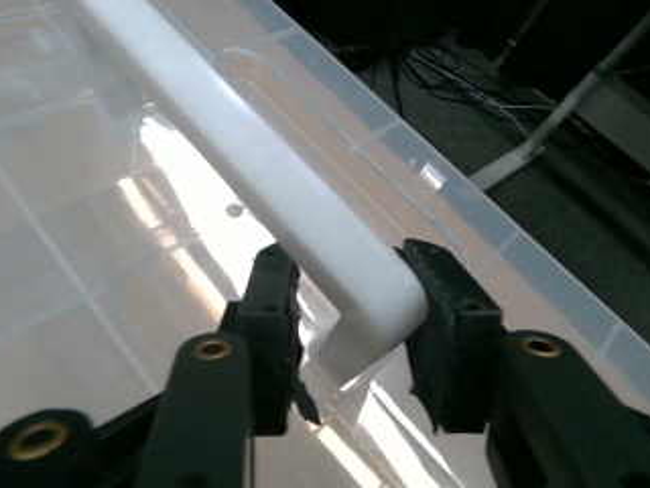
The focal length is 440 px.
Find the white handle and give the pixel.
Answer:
[289, 192]

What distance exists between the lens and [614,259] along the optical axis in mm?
1489

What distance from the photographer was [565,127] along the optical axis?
5.902 feet

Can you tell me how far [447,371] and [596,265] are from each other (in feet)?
5.307

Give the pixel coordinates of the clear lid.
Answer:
[13,222]

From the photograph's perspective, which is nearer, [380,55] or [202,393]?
[202,393]

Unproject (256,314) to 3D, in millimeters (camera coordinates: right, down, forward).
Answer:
(-12, 12, 75)

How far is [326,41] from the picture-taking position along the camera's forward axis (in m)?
1.605

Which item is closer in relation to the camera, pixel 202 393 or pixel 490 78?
pixel 202 393

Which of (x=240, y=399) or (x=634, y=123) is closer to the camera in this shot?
(x=240, y=399)

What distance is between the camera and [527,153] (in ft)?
5.119

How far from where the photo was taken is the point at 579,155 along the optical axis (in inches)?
68.96

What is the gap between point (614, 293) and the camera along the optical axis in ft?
4.600

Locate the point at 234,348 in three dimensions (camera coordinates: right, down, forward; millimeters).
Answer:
(-14, 17, 70)

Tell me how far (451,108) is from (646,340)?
98.6 centimetres

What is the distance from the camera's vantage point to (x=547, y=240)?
1.440m

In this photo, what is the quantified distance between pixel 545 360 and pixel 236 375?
0.153 feet

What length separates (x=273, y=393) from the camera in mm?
76

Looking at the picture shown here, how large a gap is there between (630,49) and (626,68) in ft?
0.833
